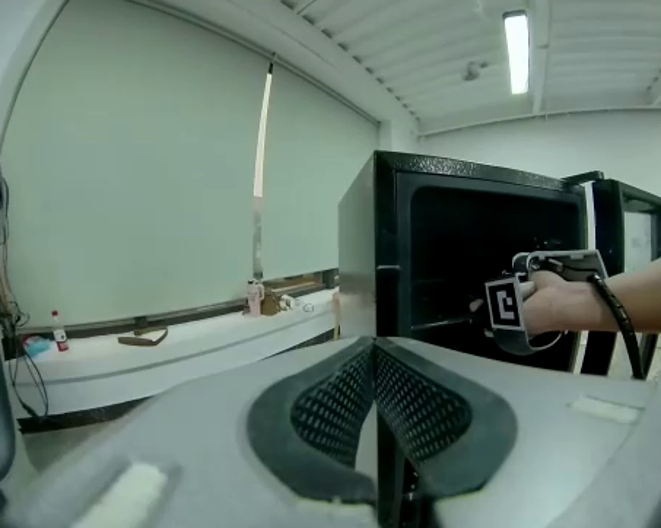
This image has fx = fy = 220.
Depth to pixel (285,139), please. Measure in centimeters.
Maybe 175 centimeters.
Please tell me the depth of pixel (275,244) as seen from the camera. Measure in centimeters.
About 183 centimeters from the camera.
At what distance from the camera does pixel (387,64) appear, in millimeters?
Roughly 1809 millimeters from the viewpoint.
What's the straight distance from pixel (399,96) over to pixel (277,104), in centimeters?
Roughly 187 centimeters.
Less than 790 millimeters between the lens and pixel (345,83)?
nope
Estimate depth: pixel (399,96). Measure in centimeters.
That's 242 centimeters.
